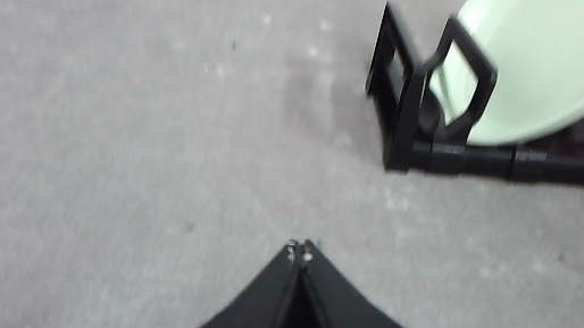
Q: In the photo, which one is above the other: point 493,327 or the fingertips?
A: the fingertips
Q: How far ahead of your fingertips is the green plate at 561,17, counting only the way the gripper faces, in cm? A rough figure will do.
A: roughly 27 centimetres
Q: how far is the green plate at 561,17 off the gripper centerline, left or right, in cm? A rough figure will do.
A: 19 centimetres to the right
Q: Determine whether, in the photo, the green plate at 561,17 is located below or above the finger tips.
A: above
